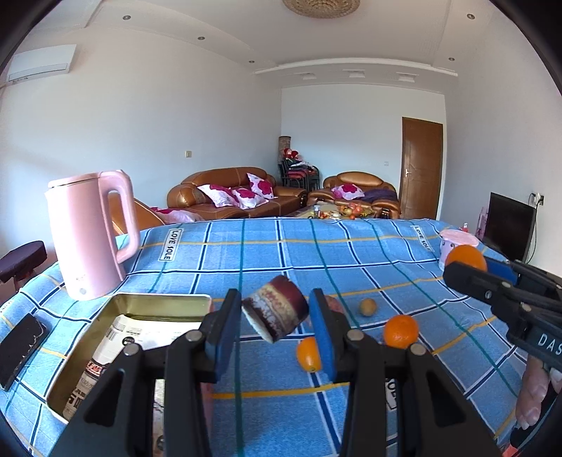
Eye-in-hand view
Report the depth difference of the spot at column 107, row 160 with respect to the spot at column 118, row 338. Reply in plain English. About 1.39 meters further away.
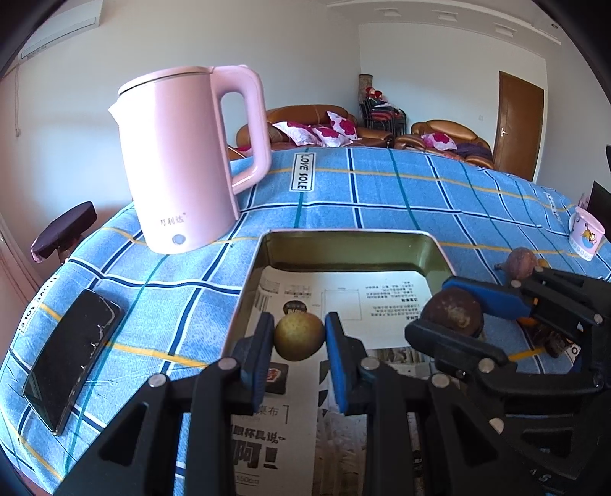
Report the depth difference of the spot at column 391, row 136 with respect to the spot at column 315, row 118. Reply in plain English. About 0.43 meters further away.
